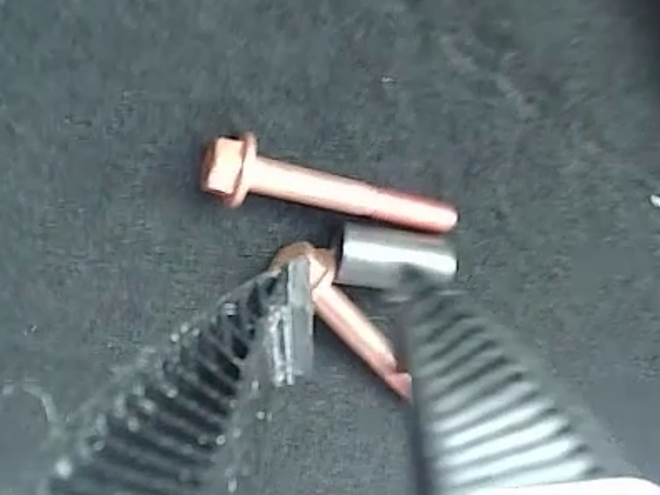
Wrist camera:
> What's the camera depth reading for the bolt at <365, 342>? Say it as you would aloud.
Twenty-three centimetres.
> Based on this photo, what's the distance between the bolt at <365, 342> and point <500, 222>? Say it as you would aloud.
Six centimetres.
> Quick one: depth of point <82, 37>? Say it as you would aloud.
Twenty centimetres.
> Estimate the distance from the camera to point <280, 214>. Say it as you would aloud.
Twenty-two centimetres.
